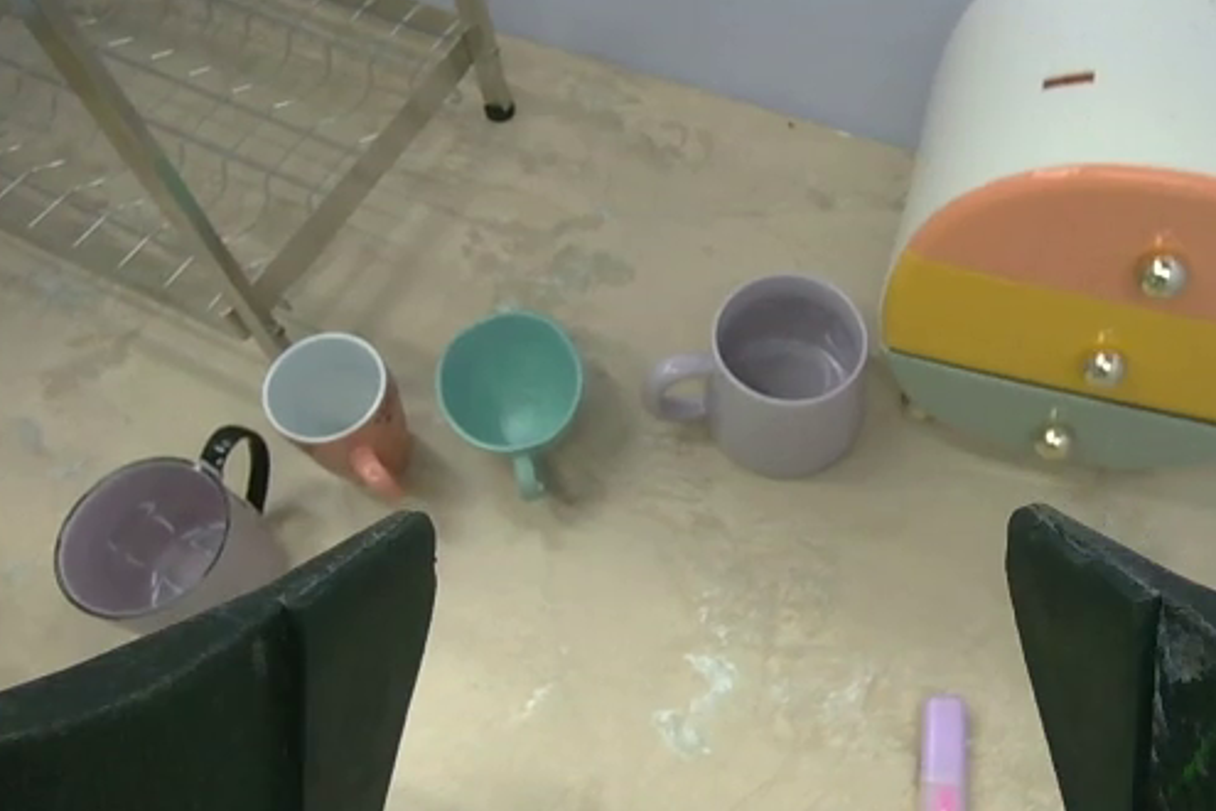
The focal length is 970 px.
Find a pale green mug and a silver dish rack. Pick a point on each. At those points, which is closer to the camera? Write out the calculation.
Pale green mug: pixel (509, 377), depth: about 61.2 cm
Silver dish rack: pixel (178, 114), depth: about 74.8 cm
Compare the depths: 61.2 < 74.8
Answer: pale green mug
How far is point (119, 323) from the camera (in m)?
0.660
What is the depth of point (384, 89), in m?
0.760
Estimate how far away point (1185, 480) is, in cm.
60.7
